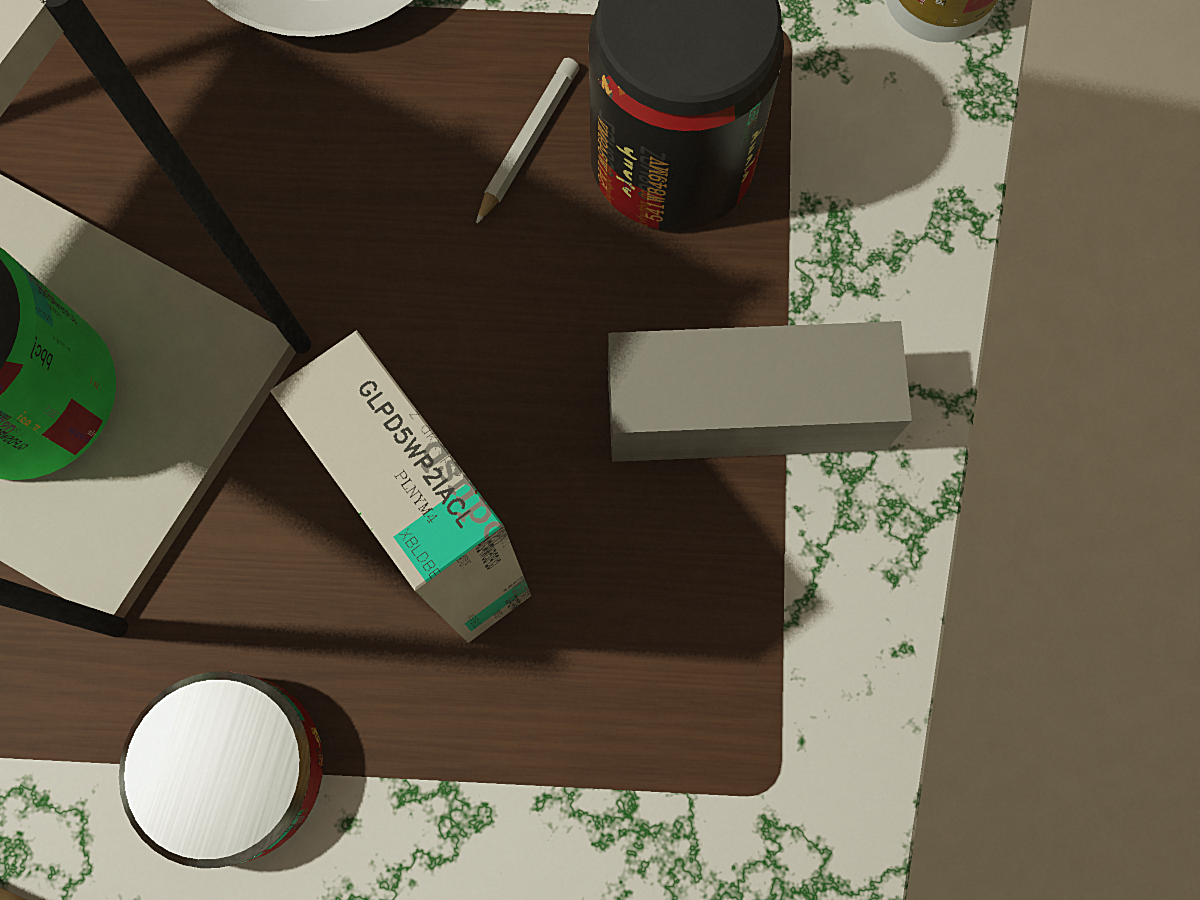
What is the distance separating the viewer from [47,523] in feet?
2.006

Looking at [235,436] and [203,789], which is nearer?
[203,789]

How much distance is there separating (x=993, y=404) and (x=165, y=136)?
1.186 metres

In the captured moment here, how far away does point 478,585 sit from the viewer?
1.651 ft

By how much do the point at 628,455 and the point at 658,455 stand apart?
15 mm

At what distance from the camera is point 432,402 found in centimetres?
64.0

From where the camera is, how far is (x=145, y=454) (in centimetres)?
62.0

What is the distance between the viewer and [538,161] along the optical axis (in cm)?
67.2

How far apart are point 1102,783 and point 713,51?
1.080 m

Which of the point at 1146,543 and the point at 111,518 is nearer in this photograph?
the point at 111,518

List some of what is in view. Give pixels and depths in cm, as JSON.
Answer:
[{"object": "pencil", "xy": [528, 136], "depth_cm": 66.6}, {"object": "block", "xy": [757, 391], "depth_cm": 58.4}]

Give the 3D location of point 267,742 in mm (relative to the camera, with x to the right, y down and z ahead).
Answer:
(-147, 130, 565)

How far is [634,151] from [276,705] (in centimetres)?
29.8

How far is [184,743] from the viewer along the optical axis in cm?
56.5

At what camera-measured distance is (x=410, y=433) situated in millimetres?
448

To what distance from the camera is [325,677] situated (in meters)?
0.606

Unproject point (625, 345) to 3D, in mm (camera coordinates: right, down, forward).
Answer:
(12, -48, 589)
